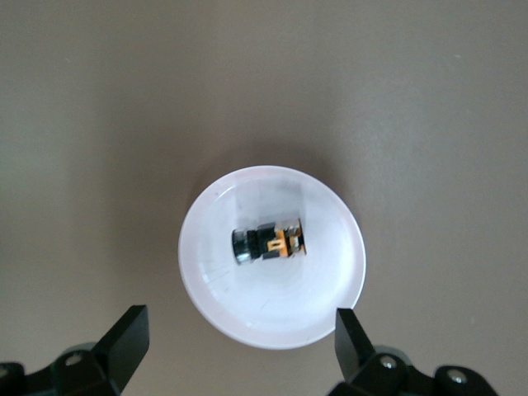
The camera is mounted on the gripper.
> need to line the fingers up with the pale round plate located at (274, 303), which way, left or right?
right
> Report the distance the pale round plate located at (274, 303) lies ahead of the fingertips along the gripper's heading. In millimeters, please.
163 millimeters
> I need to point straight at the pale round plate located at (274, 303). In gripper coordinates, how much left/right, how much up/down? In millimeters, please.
21 millimeters right, 68 millimeters down
